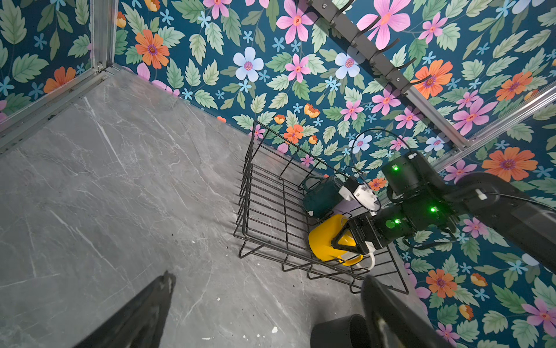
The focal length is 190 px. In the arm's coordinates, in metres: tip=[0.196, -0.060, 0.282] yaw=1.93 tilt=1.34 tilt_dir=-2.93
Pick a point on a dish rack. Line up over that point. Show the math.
Dish rack: at (275, 225)
Where the gripper would land: below the image
Error right in the image ~ 0.198 m
Error up in the image ~ 0.258 m
Image right, in the arm's axes = (cos(yaw), sin(yaw)) = (cos(1.93), sin(1.93)) = (-0.352, 0.936)
Image up, in the arm's axes = (-sin(yaw), cos(yaw)) = (-0.936, -0.352)
Move = error right * image right + error up * image up = 0.198 * (-0.352, 0.936) + 0.258 * (-0.936, -0.352) = (-0.311, 0.095) m
New position = tip + move = (0.196, -0.060) + (-0.311, 0.095) = (-0.115, 0.035) m
Length of the move = sqrt((-0.311)**2 + 0.095**2) = 0.325 m
Lined up before the move (within 0.02 m)? 0.325 >= 0.02, so no
